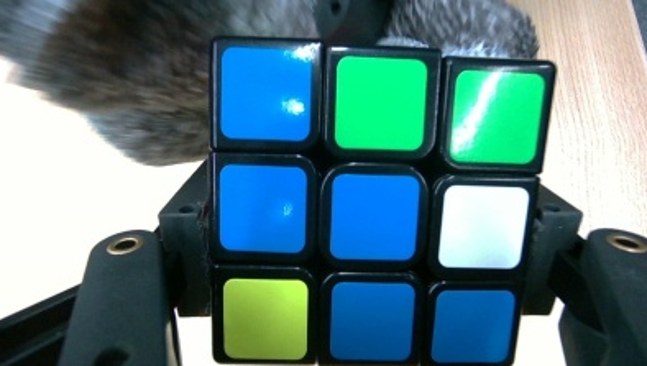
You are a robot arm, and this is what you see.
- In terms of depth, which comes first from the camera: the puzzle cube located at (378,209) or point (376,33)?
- the puzzle cube located at (378,209)
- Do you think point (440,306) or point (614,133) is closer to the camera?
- point (440,306)
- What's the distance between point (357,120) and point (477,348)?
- 50 mm
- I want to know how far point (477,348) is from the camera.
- 69 mm
